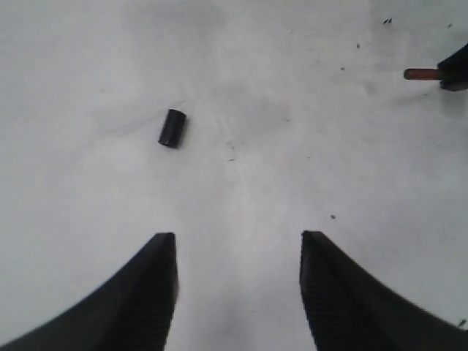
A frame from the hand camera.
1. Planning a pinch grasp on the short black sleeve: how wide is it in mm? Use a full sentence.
In reality, the short black sleeve is 20 mm wide.
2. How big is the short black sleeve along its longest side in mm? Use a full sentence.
The real-world length of the short black sleeve comes to approximately 35 mm.
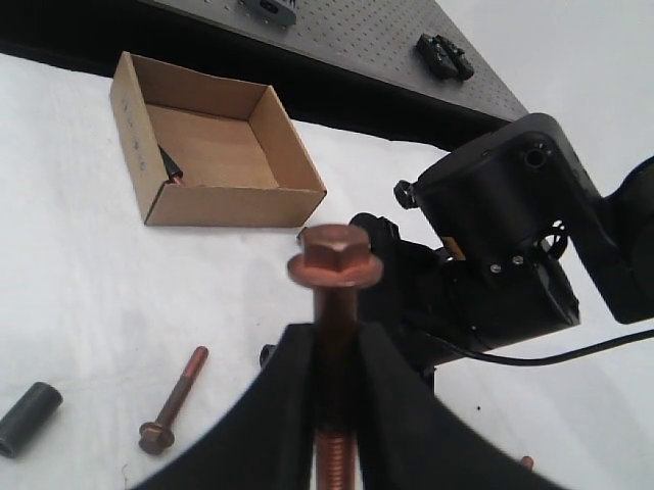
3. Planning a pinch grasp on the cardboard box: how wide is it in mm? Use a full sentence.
In reality, the cardboard box is 158 mm wide.
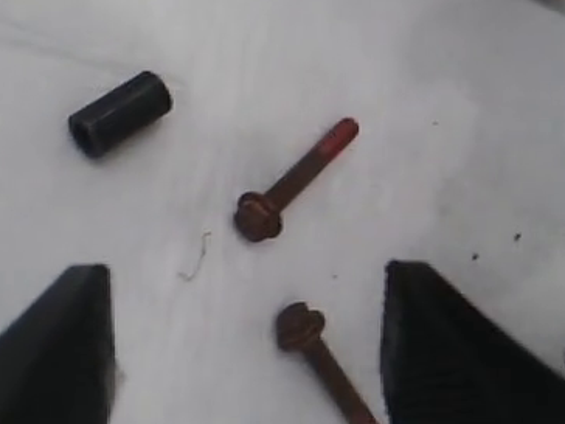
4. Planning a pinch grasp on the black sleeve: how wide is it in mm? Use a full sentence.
In reality, the black sleeve is 17 mm wide.
